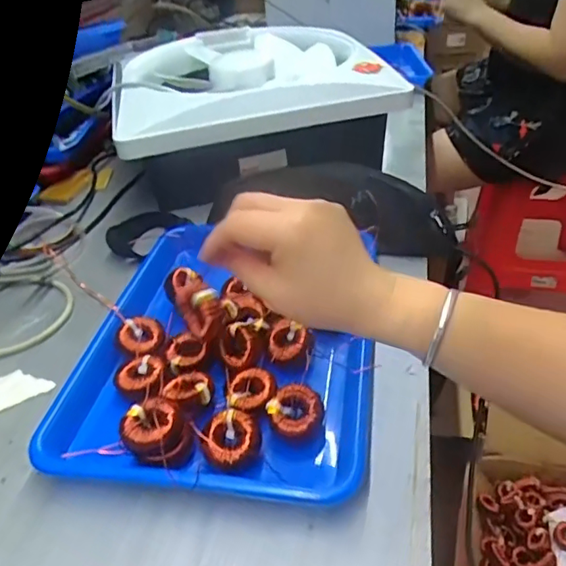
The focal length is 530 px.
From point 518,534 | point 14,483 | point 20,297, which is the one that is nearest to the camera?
point 14,483

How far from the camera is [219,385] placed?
1.460 feet

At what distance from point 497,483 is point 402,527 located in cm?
74.6

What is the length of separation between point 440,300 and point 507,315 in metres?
0.043

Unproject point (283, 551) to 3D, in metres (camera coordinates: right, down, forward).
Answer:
(0.000, 0.175, 0.342)

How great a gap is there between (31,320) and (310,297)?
37.9 cm

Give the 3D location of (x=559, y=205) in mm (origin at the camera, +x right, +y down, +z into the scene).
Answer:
(865, -244, 1646)

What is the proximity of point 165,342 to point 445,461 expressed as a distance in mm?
737

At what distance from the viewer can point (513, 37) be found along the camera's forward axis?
43.09 inches

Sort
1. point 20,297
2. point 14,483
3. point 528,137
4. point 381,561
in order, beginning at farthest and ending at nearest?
point 528,137, point 20,297, point 14,483, point 381,561

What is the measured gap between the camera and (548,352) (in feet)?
1.007

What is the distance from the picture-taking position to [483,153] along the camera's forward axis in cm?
108.2

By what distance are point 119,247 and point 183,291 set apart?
253mm

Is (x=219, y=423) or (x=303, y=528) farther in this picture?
(x=219, y=423)

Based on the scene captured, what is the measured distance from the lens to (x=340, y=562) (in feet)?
1.087

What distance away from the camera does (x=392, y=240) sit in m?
0.580

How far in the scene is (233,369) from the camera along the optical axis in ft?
1.469

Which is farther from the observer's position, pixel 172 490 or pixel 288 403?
pixel 288 403

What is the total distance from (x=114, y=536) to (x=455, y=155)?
1.080m

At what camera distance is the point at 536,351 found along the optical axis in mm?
308

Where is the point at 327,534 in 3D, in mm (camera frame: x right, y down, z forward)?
(29, 167, 348)

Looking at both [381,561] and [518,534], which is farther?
[518,534]

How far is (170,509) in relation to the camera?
0.355 meters
